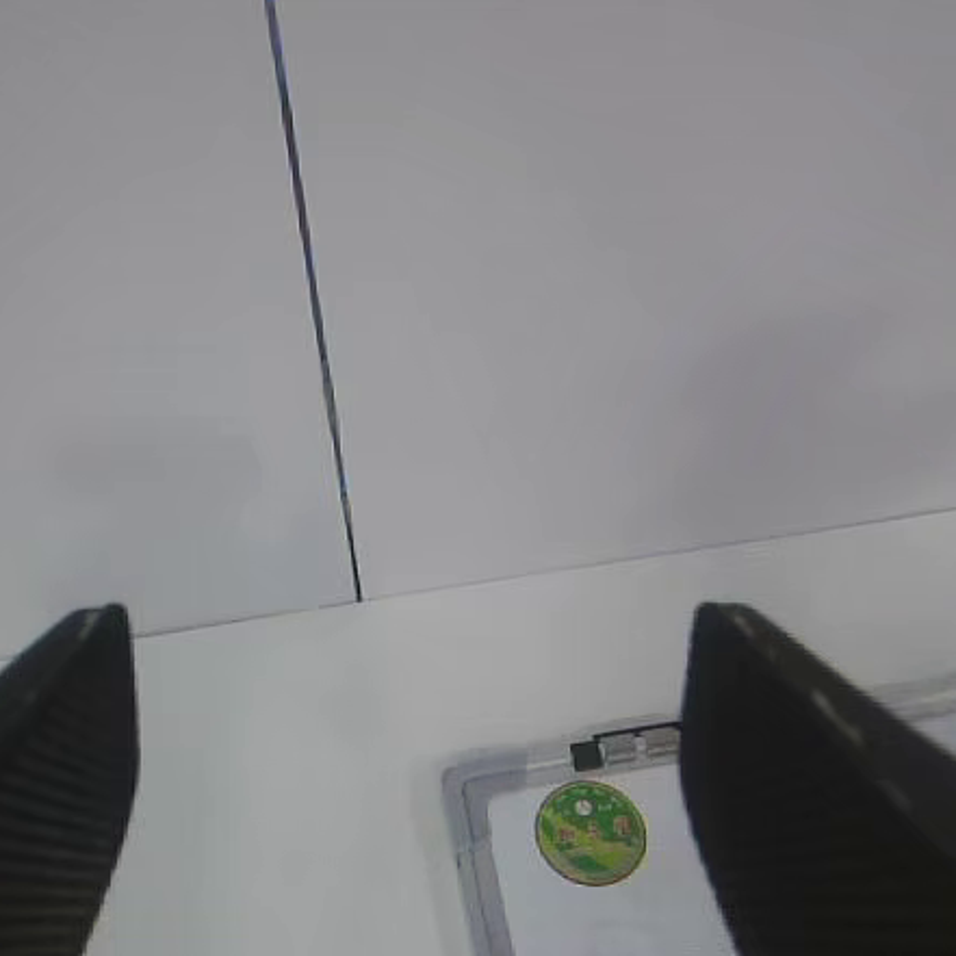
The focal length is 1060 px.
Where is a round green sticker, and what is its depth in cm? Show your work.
Position in the image: (588, 833)
Edges: (534, 833), (647, 833)
Apparent span = 647 - 534 = 113 px
True span ≈ 5.5 cm
Distance = focal length × true span / apparent span = 1060 × 5.5 / 113 = 51.6 cm
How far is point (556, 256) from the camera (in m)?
0.511
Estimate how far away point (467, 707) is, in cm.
59.9
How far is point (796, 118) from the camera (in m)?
0.480
